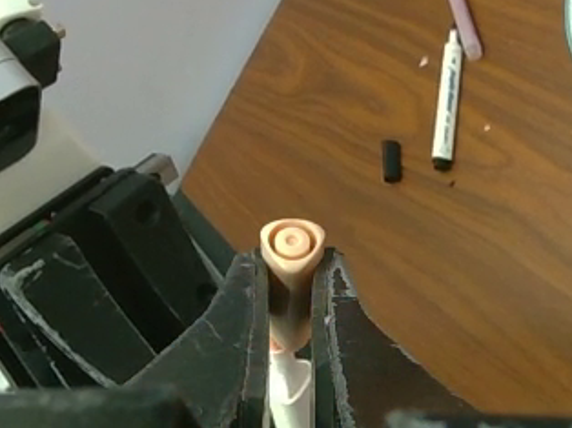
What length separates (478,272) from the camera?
1.448 feet

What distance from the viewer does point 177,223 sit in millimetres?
226

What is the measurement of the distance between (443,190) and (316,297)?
37.9cm

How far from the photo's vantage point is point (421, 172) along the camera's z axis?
0.499 metres

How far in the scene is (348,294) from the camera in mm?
118

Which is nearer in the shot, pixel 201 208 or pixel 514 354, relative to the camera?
pixel 514 354

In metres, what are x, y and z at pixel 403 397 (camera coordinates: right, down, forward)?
(0.013, 0.020, 0.077)

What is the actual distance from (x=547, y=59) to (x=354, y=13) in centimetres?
20.6

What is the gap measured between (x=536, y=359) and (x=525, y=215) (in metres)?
0.085

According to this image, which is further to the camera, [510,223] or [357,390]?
[510,223]

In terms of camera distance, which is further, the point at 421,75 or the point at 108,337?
the point at 421,75

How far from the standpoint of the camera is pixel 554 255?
407 mm

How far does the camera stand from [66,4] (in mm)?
639

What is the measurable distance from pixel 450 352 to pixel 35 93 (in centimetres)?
32.5

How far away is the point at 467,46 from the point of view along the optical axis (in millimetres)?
489

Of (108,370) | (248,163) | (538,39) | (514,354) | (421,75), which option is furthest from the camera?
(248,163)

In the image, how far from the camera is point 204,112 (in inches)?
29.61

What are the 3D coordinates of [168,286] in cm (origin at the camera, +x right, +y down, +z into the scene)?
(-3.6, 2.2, 22.1)

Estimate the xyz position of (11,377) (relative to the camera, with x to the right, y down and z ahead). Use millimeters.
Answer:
(-86, 51, 227)

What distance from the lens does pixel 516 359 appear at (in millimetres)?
406

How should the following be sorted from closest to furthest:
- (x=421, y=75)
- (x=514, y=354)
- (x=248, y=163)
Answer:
(x=514, y=354), (x=421, y=75), (x=248, y=163)

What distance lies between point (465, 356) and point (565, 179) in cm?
12.0

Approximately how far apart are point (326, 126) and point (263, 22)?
20.0 centimetres
